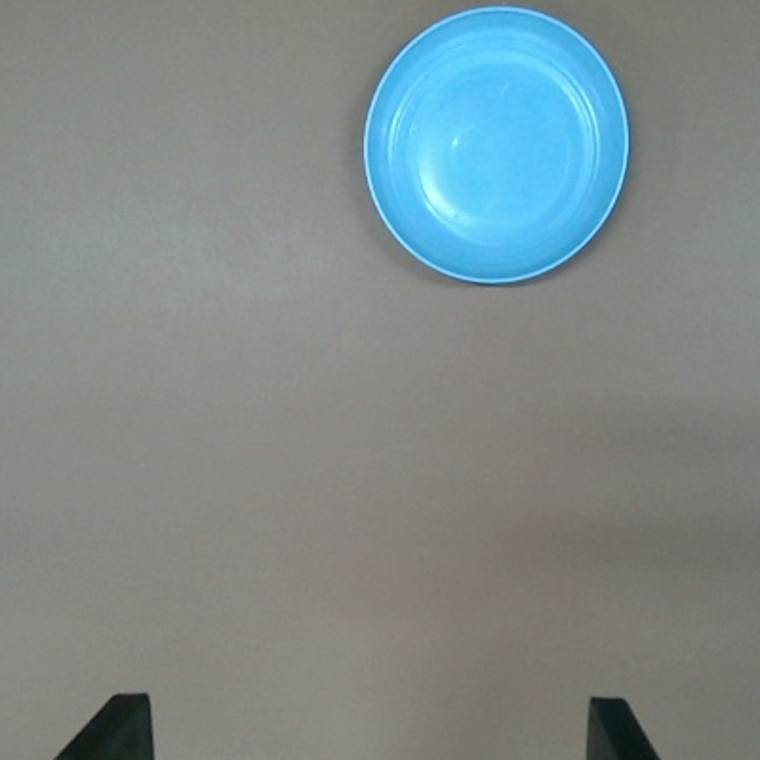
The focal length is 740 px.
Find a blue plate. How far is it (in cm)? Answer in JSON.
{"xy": [496, 138], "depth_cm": 57.4}
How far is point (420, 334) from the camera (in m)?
0.608
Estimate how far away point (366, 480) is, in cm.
63.2
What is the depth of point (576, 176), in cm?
57.5
